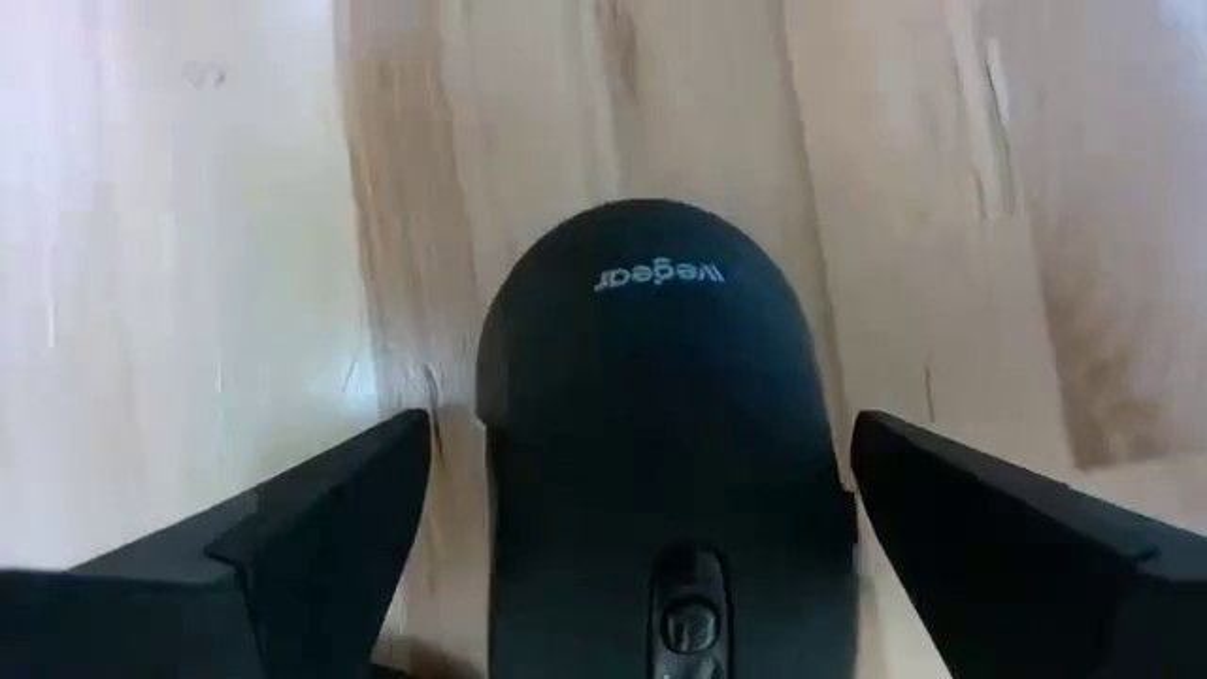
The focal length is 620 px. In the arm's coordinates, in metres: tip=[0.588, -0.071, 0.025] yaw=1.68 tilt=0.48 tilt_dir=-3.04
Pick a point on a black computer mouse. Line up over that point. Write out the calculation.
Black computer mouse: pixel (657, 395)
Going straight down, the gripper lands at: (661, 443)
Gap right in the picture: about -0.002 m
Gap up in the picture: about 0.007 m
Picture right, in the arm's axes = (cos(yaw), sin(yaw)) = (cos(1.68), sin(1.68)) = (-0.109, 0.994)
Picture up, in the arm's axes = (-sin(yaw), cos(yaw)) = (-0.994, -0.109)
Move = gap right * picture right + gap up * picture up = -0.002 * (-0.109, 0.994) + 0.007 * (-0.994, -0.109) = (-0.007, -0.003) m
New position = tip + move = (0.588, -0.071) + (-0.007, -0.003) = (0.581, -0.074) m
Distance to move = sqrt((-0.007)^2 + (-0.003)^2) = 0.008 m
Already lined up (within 0.02 m)? 0.008 < 0.02, so yes
